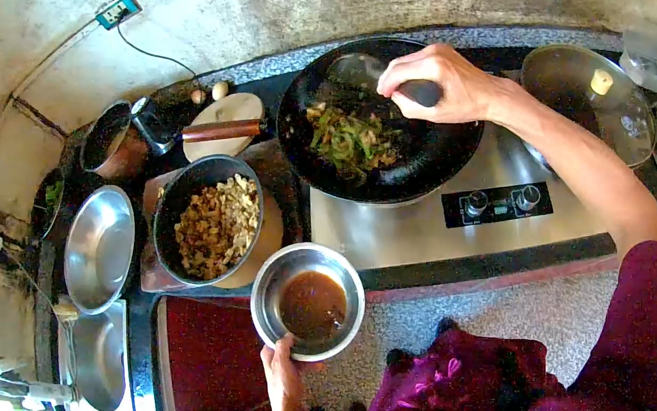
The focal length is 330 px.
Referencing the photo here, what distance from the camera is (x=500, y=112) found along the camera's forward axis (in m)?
0.27

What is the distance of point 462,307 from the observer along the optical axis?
4.104 feet

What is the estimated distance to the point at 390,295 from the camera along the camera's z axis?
1.32 metres

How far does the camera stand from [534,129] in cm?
25.3

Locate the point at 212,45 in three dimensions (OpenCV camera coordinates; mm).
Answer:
(-307, -407, 733)

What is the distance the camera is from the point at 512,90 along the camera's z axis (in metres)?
0.26

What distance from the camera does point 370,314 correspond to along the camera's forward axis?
1307 millimetres

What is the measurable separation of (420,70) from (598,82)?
40.5cm

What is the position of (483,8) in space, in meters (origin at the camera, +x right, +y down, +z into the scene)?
(0.362, -0.478, 0.615)

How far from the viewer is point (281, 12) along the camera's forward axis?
2.151 feet

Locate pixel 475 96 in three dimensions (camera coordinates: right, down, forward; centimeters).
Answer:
(13.0, -9.9, 26.0)

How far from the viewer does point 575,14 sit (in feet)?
1.79

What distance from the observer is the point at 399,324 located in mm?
1271
